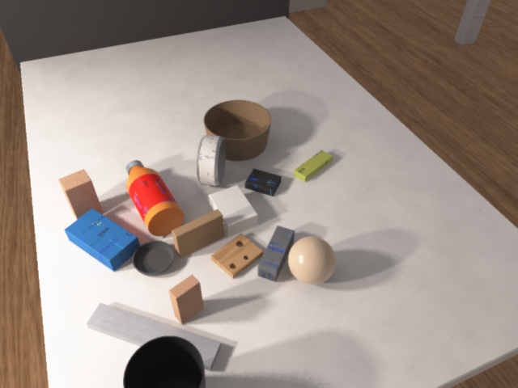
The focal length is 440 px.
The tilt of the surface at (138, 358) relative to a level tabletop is 88 degrees.
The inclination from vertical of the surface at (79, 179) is 89 degrees.
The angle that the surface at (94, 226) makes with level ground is 0 degrees.
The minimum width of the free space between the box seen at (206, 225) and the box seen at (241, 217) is 0.2in.
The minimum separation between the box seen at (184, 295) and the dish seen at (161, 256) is 2.5in.
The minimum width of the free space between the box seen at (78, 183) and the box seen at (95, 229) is 0.2in.
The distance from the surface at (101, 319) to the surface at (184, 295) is 4.8in.
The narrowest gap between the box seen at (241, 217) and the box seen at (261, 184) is 0.8in.
